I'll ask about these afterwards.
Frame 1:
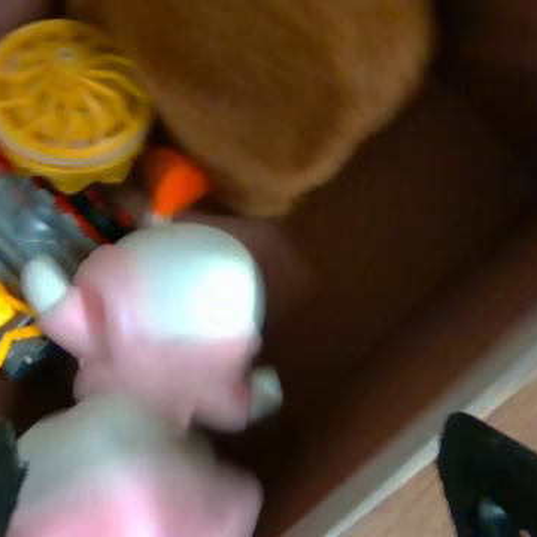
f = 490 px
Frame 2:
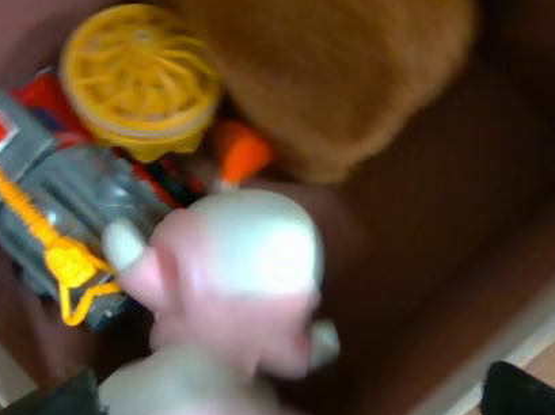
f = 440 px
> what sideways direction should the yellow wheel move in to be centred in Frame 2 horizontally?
right
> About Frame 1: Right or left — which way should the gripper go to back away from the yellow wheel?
right
